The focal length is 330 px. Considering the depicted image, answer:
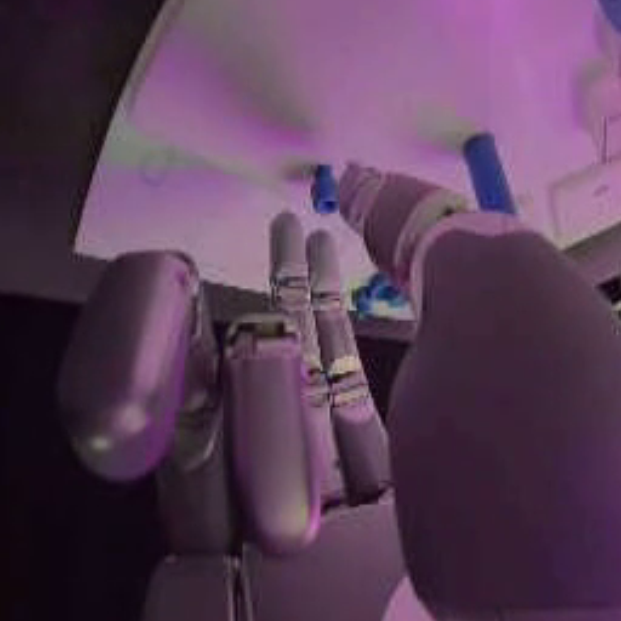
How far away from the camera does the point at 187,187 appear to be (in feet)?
0.487

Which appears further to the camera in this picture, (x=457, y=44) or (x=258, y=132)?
(x=258, y=132)

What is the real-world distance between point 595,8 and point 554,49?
0.077 ft

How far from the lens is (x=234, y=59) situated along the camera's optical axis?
9.8 centimetres

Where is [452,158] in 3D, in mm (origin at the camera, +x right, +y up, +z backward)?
(69, 63, -147)

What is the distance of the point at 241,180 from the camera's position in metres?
0.146

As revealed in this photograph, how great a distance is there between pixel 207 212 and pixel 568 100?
0.191 m

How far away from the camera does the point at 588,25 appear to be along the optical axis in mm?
79

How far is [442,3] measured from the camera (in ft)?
0.275

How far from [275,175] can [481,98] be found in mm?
97

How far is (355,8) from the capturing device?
87mm

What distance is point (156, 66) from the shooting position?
0.317 ft

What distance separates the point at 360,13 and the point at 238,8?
38 mm

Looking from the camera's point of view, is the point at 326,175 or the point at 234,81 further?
the point at 326,175

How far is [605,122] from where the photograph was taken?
10.4 centimetres

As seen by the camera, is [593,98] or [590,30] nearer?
[590,30]

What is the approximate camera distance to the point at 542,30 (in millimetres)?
86

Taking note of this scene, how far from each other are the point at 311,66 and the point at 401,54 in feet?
0.106

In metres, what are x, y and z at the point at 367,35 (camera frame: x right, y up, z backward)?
(0.015, 0.075, -0.095)

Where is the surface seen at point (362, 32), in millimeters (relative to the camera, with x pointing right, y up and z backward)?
(13, 74, -94)
